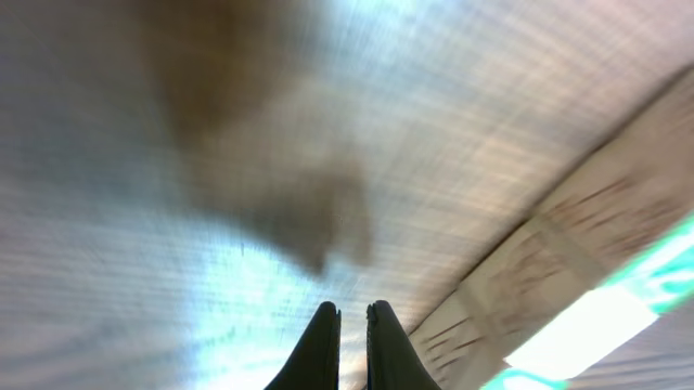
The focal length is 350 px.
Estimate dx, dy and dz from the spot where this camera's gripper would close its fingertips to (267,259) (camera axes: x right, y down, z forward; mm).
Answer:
(-21, -16, 2)

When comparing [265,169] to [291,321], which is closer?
[265,169]

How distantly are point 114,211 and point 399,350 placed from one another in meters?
0.070

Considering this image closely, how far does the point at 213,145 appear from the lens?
0.255 ft

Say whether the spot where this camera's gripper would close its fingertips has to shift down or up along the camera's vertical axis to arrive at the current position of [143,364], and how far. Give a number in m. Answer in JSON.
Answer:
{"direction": "down", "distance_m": 0.019}

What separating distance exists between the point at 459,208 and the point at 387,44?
51 mm

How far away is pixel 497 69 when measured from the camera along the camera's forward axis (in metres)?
0.083

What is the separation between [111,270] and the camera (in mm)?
88

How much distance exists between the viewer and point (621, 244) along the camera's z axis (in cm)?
8.6

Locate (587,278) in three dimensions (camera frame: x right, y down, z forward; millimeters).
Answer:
(61, 21, 89)

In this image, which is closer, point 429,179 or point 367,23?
point 367,23

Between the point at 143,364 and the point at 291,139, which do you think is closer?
the point at 291,139

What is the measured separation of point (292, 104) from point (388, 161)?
1.11 inches

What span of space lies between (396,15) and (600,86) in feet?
0.196

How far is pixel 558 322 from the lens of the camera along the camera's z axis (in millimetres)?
91

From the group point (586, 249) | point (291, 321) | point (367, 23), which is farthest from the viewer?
point (291, 321)

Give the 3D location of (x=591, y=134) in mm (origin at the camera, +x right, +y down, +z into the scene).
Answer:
(69, -17, 99)

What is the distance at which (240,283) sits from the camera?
0.327 ft

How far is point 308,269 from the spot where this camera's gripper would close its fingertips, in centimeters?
1.8

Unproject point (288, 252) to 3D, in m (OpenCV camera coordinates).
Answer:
(-0.016, 0.016, 0.098)

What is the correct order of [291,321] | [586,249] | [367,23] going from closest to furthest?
[367,23]
[586,249]
[291,321]

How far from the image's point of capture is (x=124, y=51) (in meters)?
0.065

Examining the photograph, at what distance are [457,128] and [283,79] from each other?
4.4 centimetres

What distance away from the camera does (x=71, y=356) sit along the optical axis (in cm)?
10.0

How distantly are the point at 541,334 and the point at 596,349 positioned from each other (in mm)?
24

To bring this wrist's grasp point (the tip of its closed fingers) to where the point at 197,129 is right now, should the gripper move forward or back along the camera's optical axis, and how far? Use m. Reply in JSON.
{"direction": "back", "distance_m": 0.020}

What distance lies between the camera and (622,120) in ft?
0.324
